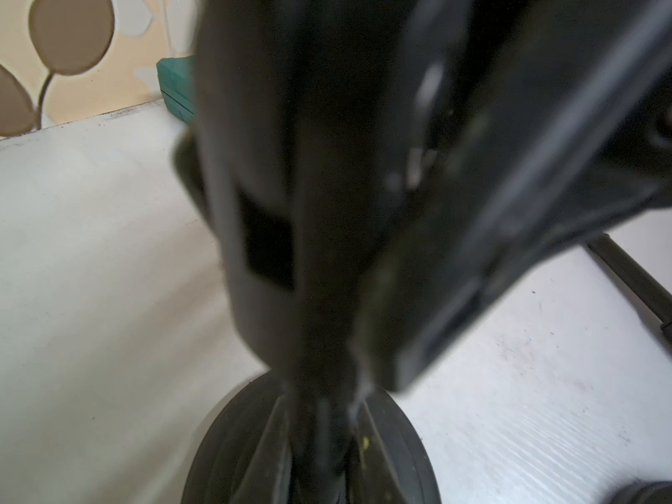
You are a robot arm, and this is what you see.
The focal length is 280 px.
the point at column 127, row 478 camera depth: 121 millimeters
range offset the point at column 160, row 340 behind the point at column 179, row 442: 31 millimeters
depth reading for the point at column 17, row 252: 190 millimeters
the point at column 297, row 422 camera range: 67 millimeters
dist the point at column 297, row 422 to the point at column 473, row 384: 151 millimeters
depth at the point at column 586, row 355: 206 millimeters
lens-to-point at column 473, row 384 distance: 179 millimeters
